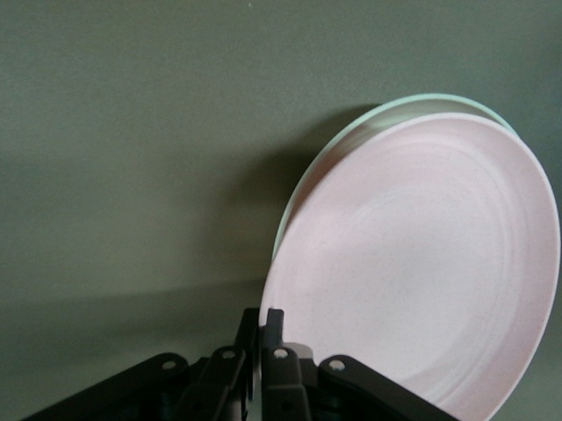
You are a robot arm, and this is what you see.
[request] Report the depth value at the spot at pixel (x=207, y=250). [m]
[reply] 0.180 m.
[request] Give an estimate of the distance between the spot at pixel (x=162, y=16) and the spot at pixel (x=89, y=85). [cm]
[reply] 4.5 cm.
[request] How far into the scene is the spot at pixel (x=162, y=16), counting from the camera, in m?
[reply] 0.151 m.
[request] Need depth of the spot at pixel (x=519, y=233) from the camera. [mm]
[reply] 202 mm.
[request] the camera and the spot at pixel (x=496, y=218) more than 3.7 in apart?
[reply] Yes.
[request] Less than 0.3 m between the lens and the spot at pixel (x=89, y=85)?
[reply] Yes.
